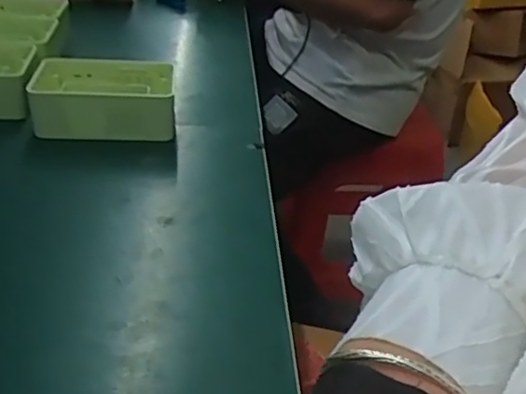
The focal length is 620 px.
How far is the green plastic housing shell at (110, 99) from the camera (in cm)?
64.3
